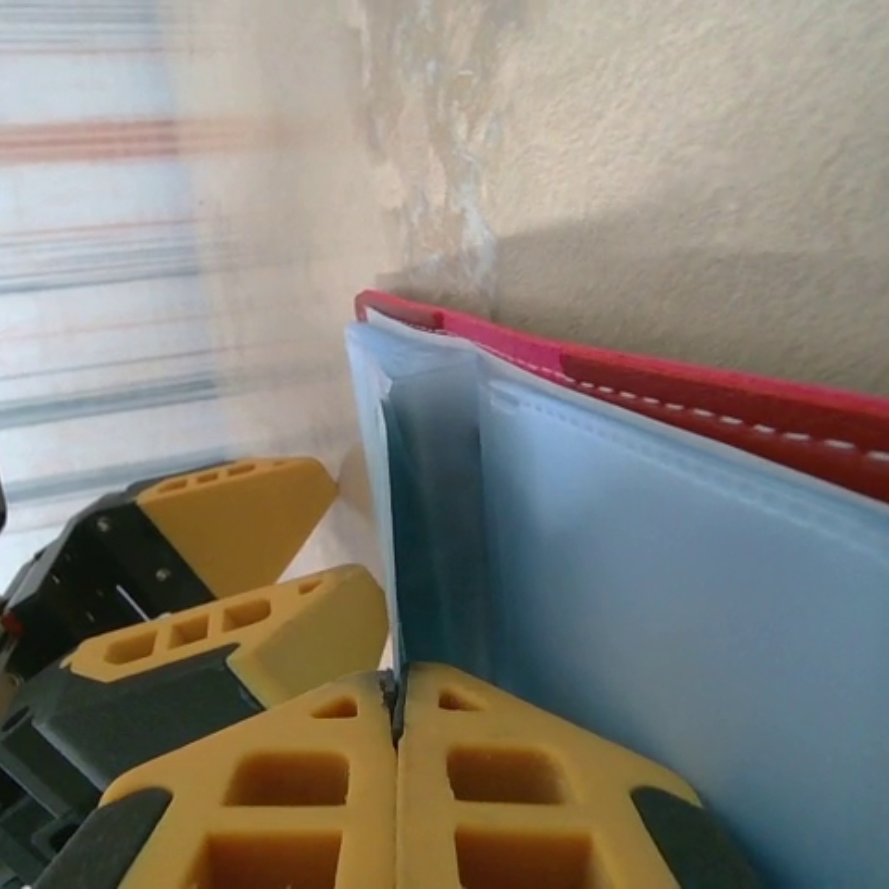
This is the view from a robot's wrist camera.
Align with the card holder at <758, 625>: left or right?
Right.
